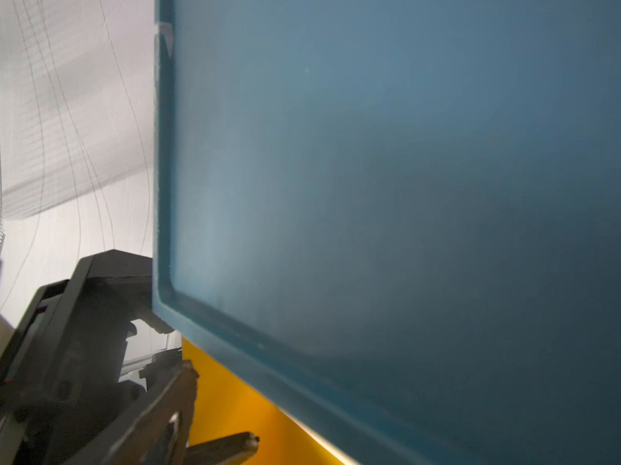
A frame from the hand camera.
What distance separates the point at (155, 392) from the camera in cm?

7.6 centimeters

Report the point-to-point distance between the point at (90, 52) and the point at (40, 97). (in cm)

11.2 centimeters

What's nearer the camera in this picture, the point at (293, 30) or the point at (40, 97)?

The point at (293, 30)

